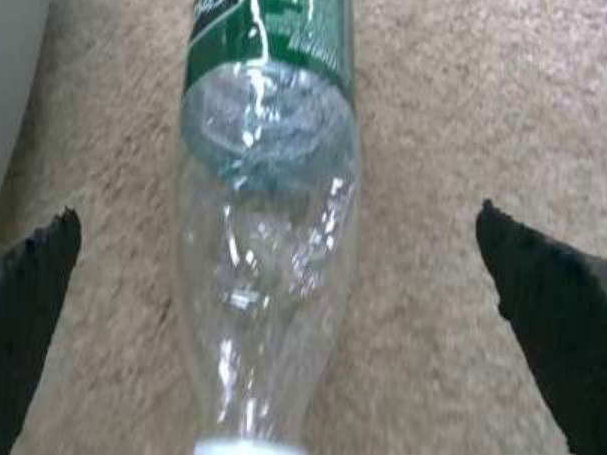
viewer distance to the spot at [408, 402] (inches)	6.0
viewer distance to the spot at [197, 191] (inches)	5.5
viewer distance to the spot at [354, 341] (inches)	6.4
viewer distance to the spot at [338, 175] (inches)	5.6
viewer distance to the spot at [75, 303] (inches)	6.9
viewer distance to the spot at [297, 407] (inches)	5.1
